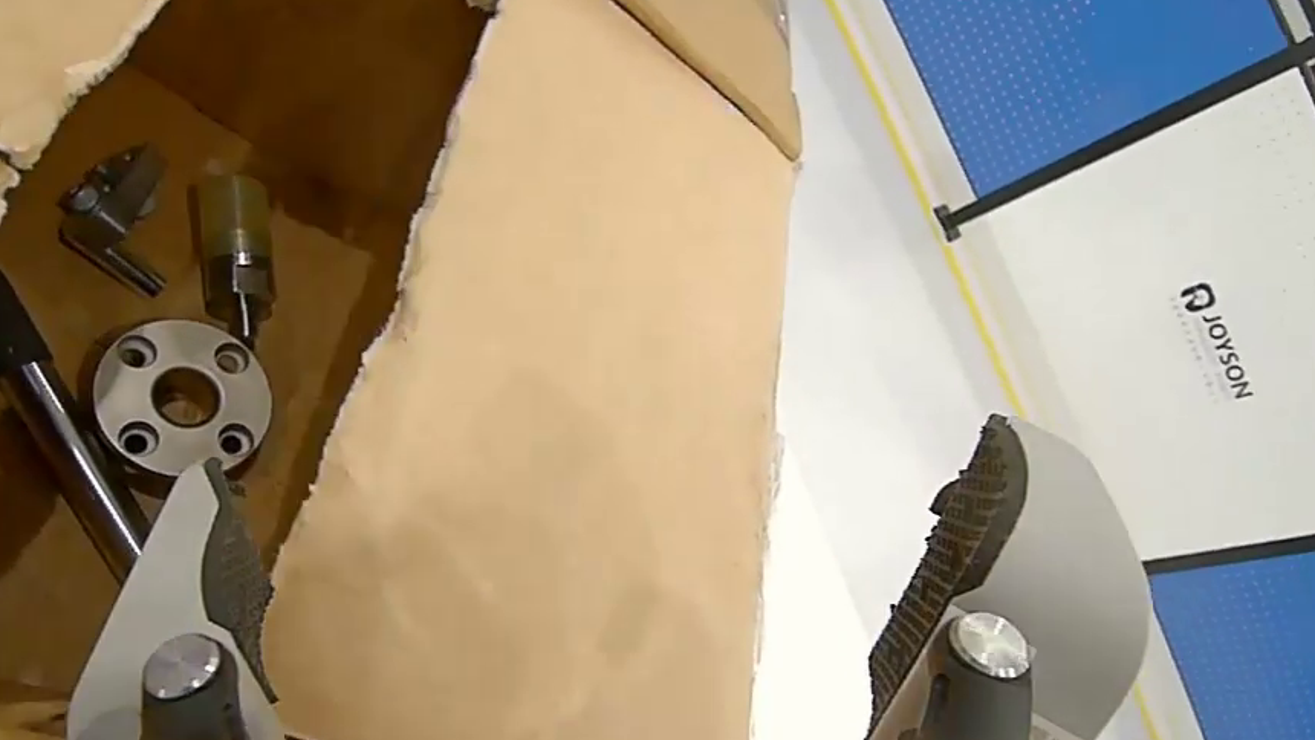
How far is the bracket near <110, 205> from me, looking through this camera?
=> 10.0 inches
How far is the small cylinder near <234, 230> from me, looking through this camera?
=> 10.8 inches
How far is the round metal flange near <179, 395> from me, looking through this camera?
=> 10.2 inches
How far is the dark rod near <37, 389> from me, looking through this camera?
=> 8.4 inches
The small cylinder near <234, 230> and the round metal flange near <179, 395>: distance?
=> 2.6 inches
